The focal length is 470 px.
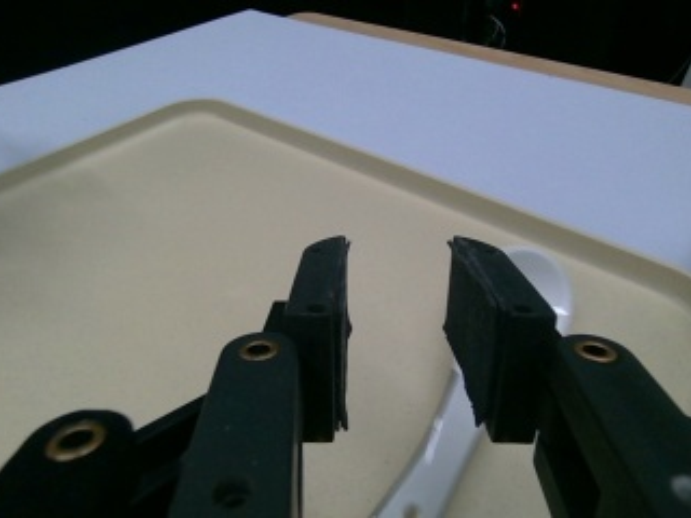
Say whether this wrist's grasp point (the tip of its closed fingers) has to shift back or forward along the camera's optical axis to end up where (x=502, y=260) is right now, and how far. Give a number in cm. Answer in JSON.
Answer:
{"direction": "back", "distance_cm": 1.9}

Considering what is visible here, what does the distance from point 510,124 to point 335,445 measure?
0.894 ft

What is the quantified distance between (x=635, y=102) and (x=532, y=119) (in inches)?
3.67

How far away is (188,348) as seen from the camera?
201 mm

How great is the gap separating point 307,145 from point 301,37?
0.245 meters

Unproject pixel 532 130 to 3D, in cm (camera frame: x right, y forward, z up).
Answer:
(13.5, 33.3, 9.2)

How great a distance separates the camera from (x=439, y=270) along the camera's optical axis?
0.227m

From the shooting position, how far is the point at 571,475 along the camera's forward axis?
67 millimetres

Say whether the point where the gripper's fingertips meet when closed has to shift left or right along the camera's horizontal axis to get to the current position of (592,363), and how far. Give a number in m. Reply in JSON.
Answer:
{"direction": "right", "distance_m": 0.024}

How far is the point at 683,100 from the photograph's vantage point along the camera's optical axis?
408mm

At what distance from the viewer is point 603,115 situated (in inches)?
13.63

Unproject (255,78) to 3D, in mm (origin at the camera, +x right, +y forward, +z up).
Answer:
(-80, 421, 161)

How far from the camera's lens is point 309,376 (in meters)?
0.077

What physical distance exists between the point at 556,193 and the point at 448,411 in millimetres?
165

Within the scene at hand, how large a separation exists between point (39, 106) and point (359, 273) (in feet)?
1.118

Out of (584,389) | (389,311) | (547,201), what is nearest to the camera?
(584,389)

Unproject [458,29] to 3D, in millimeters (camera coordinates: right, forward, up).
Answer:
(374, 1528, 757)

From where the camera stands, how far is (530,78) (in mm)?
403

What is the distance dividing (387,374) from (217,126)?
0.247 metres

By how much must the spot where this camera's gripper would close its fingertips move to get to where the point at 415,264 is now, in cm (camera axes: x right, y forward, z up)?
(2.3, 11.9, 0.4)

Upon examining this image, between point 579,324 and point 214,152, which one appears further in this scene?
point 214,152

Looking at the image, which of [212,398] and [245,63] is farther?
[245,63]

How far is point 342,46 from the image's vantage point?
1.565ft

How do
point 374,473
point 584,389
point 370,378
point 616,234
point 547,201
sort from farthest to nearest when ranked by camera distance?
point 547,201 > point 616,234 > point 370,378 > point 374,473 > point 584,389

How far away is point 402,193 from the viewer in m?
0.276

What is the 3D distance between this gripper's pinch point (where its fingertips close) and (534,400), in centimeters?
4.4

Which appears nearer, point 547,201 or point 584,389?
point 584,389
